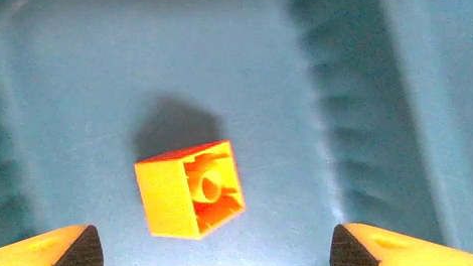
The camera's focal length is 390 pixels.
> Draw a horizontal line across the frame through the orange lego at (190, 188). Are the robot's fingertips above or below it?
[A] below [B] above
A
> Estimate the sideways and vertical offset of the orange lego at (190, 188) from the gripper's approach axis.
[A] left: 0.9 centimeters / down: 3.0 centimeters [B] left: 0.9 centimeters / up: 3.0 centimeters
A
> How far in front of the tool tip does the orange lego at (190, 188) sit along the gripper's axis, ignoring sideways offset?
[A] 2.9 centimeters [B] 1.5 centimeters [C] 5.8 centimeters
C
